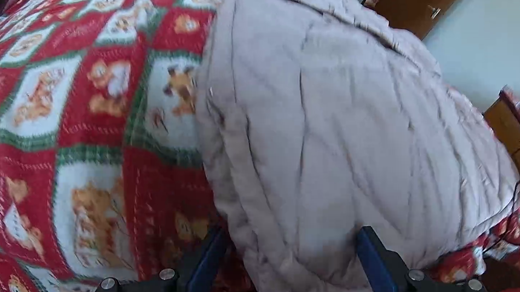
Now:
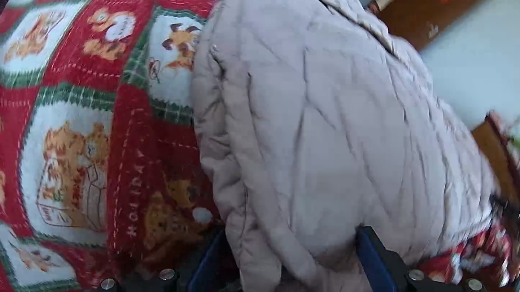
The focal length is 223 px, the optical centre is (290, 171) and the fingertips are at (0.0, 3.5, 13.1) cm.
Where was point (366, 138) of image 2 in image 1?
[369, 158]
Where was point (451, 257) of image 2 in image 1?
[473, 250]
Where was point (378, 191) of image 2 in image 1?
[384, 209]
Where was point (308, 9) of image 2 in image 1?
[301, 23]
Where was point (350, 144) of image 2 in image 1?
[352, 167]
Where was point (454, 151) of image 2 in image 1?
[467, 142]
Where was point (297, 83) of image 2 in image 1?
[295, 115]
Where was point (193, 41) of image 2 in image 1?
[191, 83]
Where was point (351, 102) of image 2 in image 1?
[351, 123]
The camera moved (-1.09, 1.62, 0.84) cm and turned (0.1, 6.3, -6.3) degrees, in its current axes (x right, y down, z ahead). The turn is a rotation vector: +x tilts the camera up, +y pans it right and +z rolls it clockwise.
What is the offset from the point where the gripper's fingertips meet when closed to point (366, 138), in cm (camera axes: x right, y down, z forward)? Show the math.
In image 1: (369, 158)
Lens distortion: too large to triangulate
Estimated depth ≈ 12.5 cm
Right of the camera ≈ 4.5 cm
Down from the camera ≈ -2.0 cm
From the fingertips = (right, down, depth) − fingertips = (4.5, -2.0, 12.5) − (0.0, 3.5, 13.1) = (4.5, -5.5, -0.6) cm
Between the fingers? no
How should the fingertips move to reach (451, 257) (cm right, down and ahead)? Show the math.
In image 1: (473, 250)
Lens distortion: too large to triangulate
Estimated depth ≈ 22.4 cm
Right of the camera ≈ 21.5 cm
Down from the camera ≈ 11.6 cm
From the fingertips = (right, down, depth) − fingertips = (21.5, 11.6, 22.4) − (0.0, 3.5, 13.1) = (21.5, 8.1, 9.3) cm
Between the fingers? no
